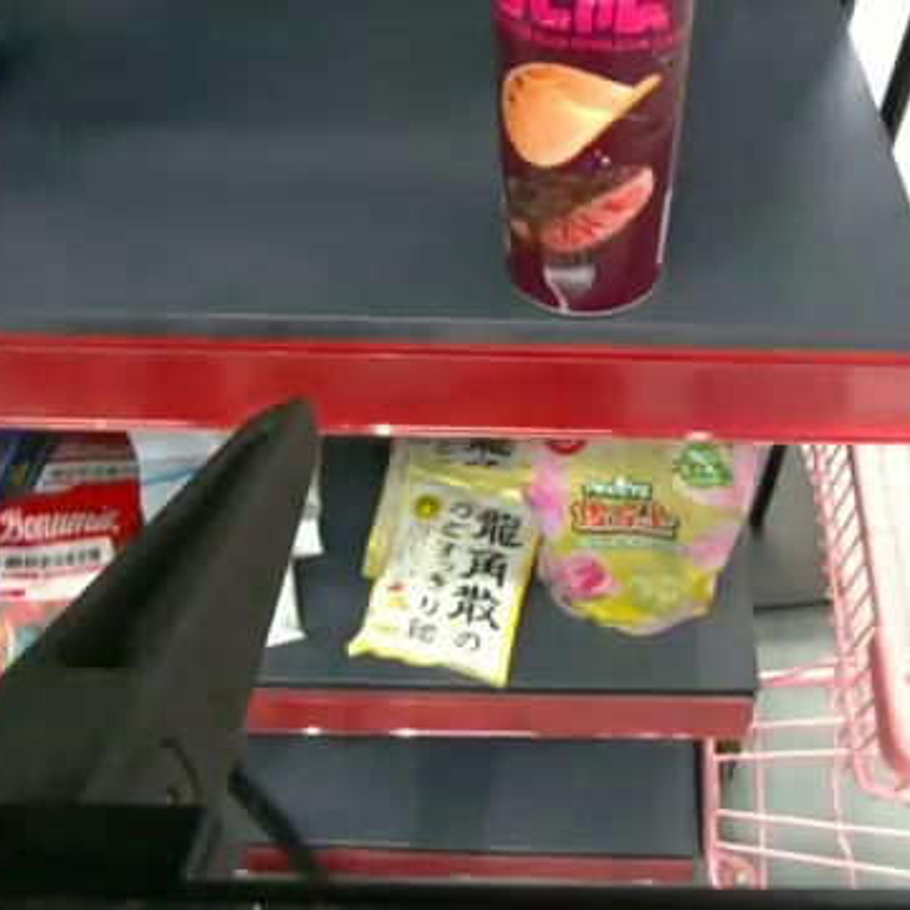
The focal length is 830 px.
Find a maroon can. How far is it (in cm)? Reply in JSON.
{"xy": [590, 51], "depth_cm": 24.3}
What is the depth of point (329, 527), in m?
0.75
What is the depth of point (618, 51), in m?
0.24
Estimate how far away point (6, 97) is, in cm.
42.9
